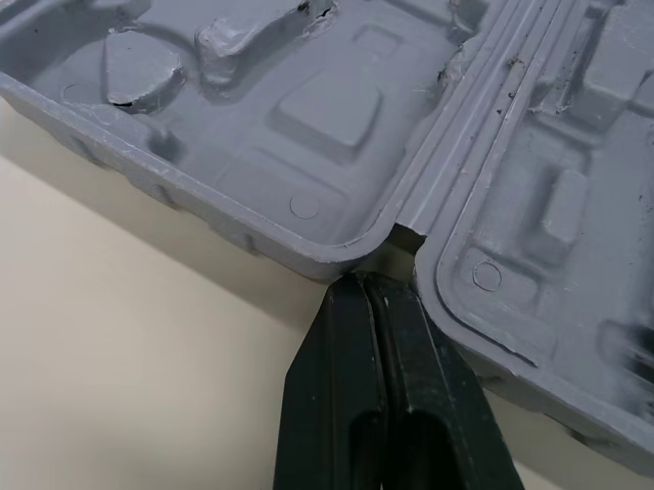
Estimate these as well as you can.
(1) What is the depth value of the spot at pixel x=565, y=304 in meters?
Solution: 0.102
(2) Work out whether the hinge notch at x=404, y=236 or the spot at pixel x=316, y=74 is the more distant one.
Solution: spot at pixel x=316, y=74
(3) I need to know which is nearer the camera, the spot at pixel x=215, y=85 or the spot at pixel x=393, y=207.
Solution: spot at pixel x=393, y=207
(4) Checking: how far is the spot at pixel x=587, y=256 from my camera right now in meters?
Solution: 0.108
